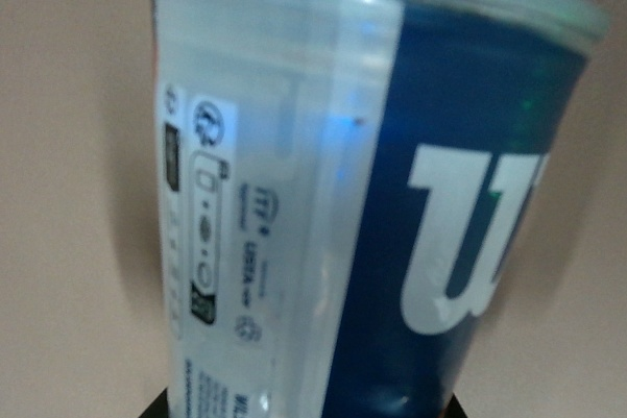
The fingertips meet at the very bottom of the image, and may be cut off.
hand move to the blue label near x=384, y=229: 1.9 cm to the right, 7.4 cm up, 8.6 cm back
